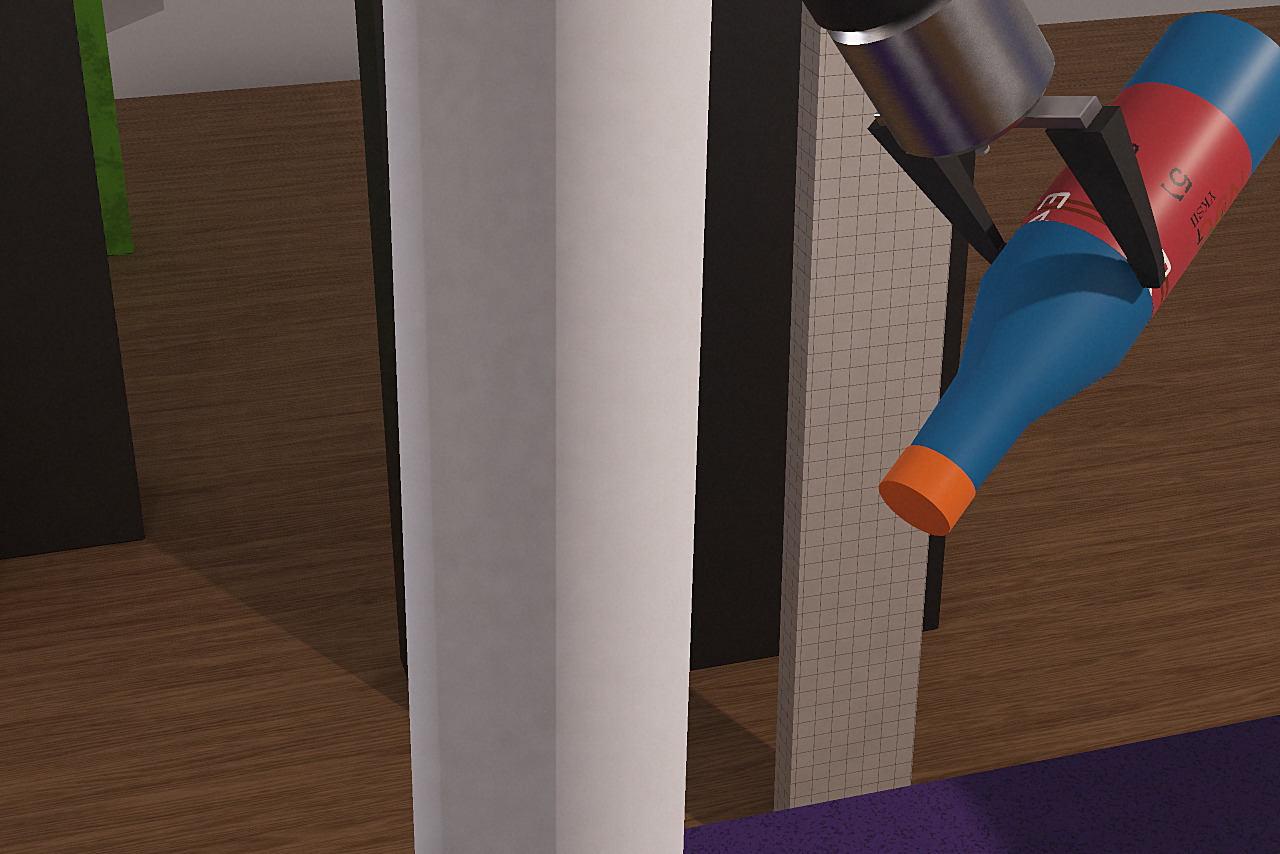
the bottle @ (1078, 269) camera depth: 67.7 centimeters.
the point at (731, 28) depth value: 206.4 centimeters.
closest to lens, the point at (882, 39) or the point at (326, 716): The point at (882, 39).
